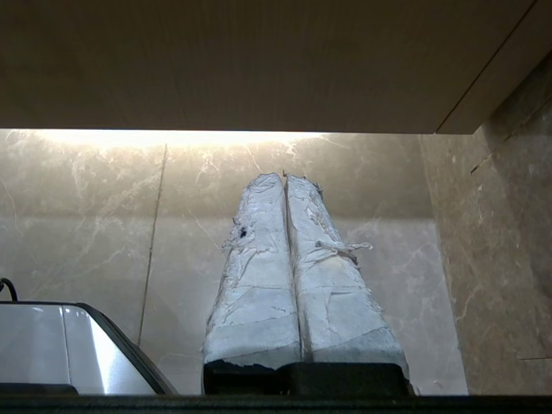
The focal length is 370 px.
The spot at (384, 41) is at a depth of 438 mm.
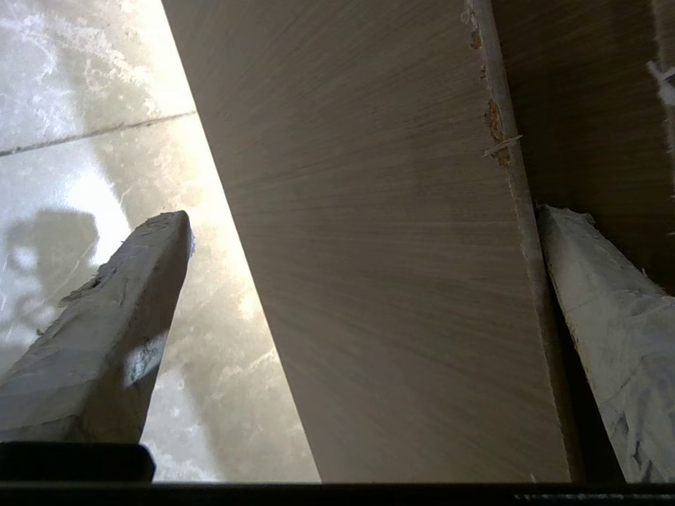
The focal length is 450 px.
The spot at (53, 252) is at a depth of 448 mm.
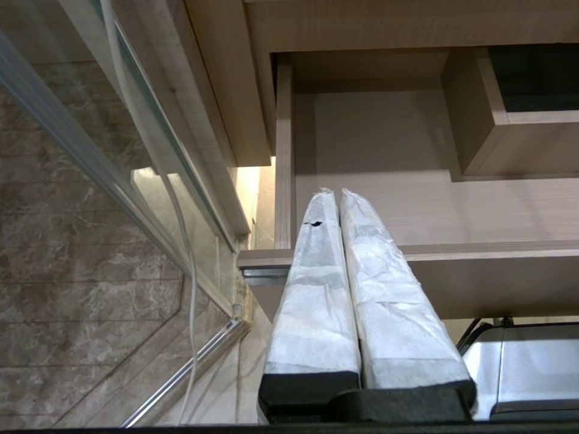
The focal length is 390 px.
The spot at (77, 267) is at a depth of 733 mm.
